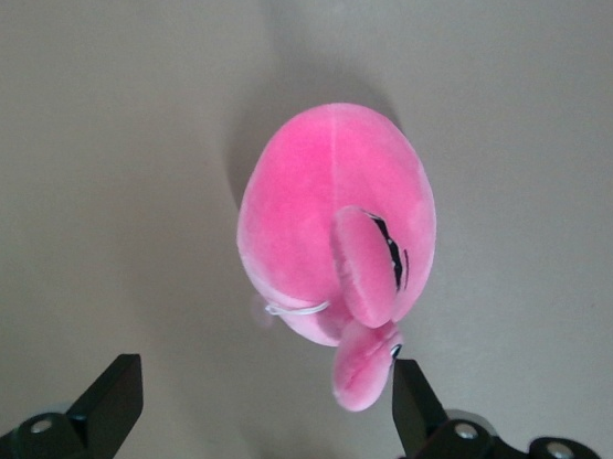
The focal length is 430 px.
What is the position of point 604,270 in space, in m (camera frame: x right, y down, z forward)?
(0.272, 0.038, 0.395)

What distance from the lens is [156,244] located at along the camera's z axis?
16.52 inches

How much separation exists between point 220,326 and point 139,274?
0.10 m

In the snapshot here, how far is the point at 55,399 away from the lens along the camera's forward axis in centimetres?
50.1

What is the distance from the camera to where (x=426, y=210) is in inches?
11.73

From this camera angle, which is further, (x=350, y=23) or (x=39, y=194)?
(x=39, y=194)

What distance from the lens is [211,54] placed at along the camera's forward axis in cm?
35.5

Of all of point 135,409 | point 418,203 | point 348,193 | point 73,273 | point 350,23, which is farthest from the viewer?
point 73,273

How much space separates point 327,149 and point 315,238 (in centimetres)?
5.9

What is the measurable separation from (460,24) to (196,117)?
0.23 m

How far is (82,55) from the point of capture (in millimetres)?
362

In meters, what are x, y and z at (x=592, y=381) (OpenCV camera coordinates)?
(0.287, 0.152, 0.436)

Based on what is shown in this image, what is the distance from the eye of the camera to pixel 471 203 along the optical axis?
1.254ft

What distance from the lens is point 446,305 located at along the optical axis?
419 mm

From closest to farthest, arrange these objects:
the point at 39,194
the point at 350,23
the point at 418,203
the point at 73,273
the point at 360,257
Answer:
the point at 360,257
the point at 418,203
the point at 350,23
the point at 39,194
the point at 73,273

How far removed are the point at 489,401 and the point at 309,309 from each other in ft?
0.95

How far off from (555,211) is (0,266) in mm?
550

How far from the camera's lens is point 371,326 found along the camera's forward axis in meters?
0.23

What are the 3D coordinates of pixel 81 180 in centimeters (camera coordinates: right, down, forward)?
(-21.6, -4.7, 40.2)

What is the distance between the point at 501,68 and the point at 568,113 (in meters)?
0.07

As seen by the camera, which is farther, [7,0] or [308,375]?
[308,375]

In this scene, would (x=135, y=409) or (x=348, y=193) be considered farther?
(x=348, y=193)

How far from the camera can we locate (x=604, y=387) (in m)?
0.44
